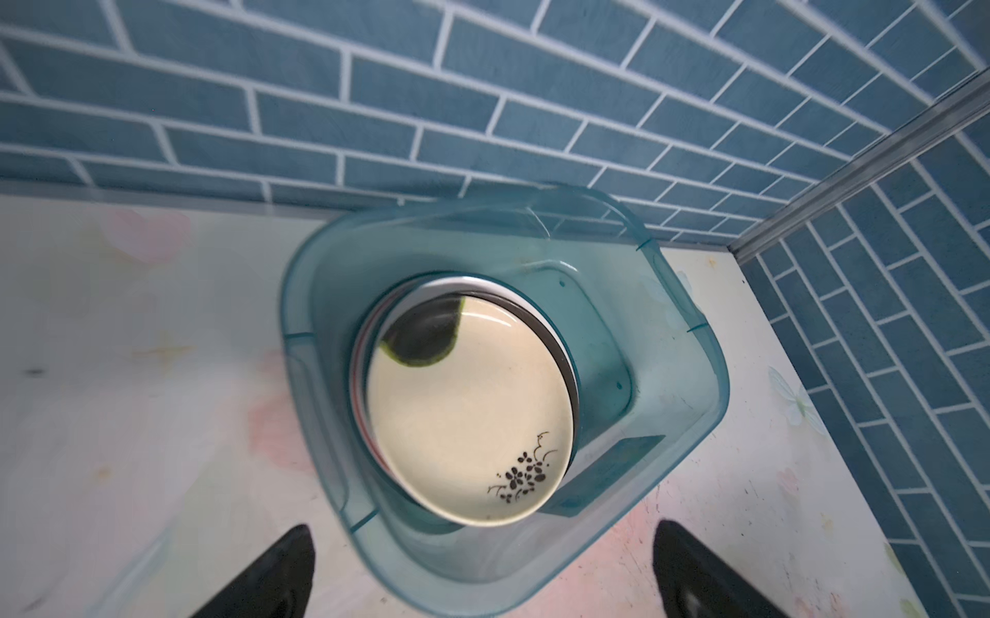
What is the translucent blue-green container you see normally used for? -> It is normally used for holding or storing household items.
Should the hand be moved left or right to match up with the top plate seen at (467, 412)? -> Left
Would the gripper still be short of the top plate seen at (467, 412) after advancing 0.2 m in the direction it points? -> No
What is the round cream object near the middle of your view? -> It is a plate with a dark floral design and a dark green patch on its rim.
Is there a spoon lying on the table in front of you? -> No, there is no spoon on the visible part of the table.
